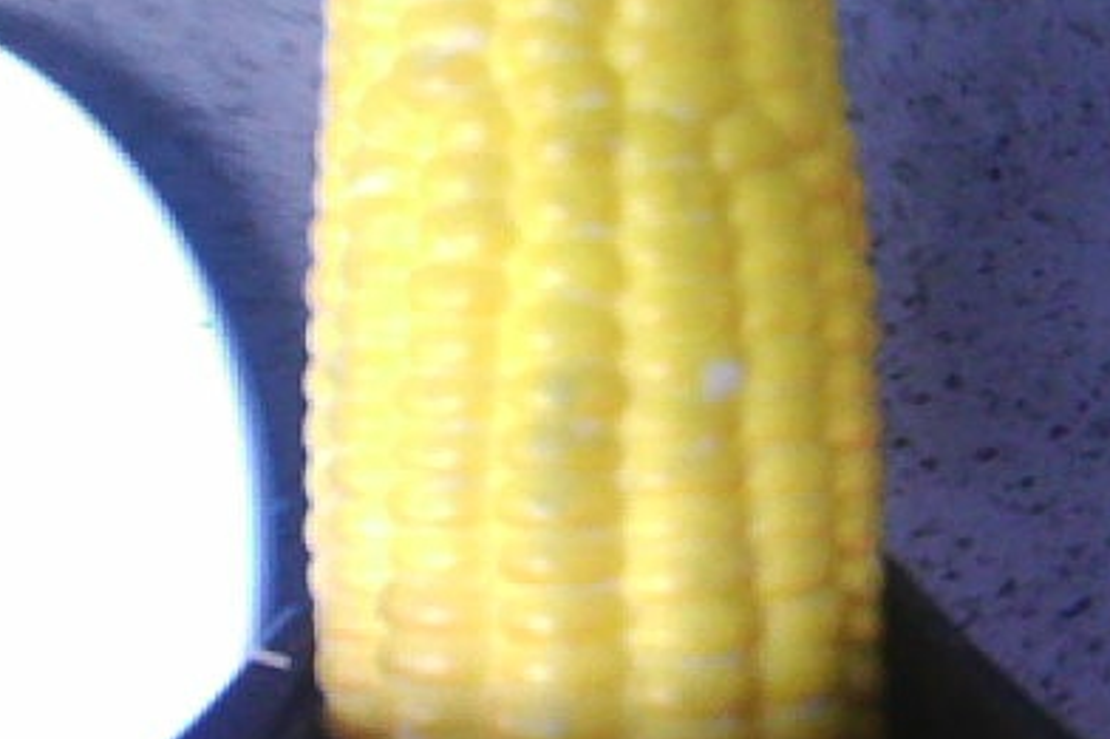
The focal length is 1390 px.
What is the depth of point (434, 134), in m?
0.091
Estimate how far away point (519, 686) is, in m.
0.084
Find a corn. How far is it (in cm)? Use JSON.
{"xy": [596, 454], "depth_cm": 8.5}
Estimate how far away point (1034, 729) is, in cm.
8.3
